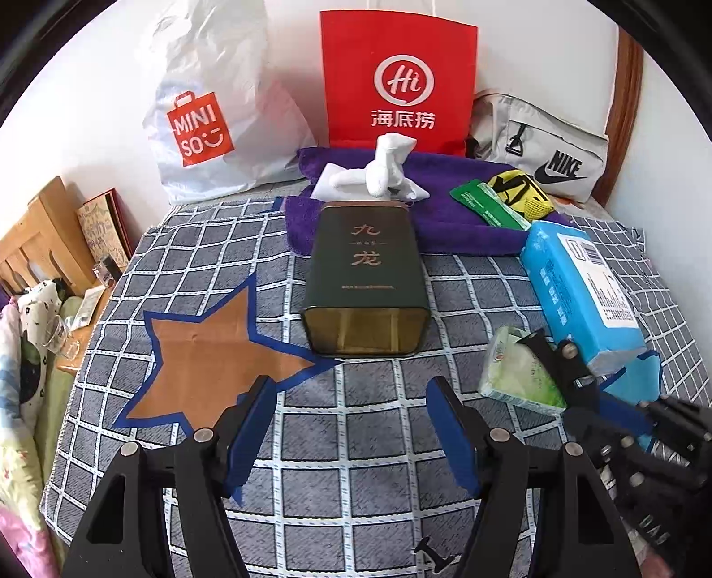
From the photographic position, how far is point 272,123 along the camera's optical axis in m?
0.30

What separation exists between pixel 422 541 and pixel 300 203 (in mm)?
290

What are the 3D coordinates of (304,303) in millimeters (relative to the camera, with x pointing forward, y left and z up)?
(163, 31, -9)

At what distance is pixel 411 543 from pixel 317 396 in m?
0.12

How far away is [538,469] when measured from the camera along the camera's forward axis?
0.05 m

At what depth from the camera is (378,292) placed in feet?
0.54

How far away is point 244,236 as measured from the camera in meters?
0.30

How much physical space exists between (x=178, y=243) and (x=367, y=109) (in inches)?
12.74

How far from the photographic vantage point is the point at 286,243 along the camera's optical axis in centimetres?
28.5

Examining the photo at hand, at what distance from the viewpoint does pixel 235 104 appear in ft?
0.82

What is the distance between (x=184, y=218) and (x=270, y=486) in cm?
35.9

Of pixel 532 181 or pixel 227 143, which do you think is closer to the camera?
pixel 227 143

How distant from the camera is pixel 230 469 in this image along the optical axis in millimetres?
59

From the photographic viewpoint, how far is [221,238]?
0.993ft

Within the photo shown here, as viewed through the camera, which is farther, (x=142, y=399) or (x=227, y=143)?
(x=227, y=143)

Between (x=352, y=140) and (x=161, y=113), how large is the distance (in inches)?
11.44

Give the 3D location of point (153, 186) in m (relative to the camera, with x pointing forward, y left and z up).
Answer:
(0.484, 0.471, 0.253)

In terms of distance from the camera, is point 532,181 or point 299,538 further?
point 532,181

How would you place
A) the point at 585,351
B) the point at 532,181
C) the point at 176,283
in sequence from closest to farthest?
the point at 585,351
the point at 176,283
the point at 532,181

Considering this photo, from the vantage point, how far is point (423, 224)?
10.04 inches

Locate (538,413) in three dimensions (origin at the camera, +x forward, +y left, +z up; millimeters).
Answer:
(163, -143, -94)

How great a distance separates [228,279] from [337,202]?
13.3 centimetres

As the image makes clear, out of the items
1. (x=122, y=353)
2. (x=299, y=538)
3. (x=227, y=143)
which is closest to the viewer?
(x=299, y=538)
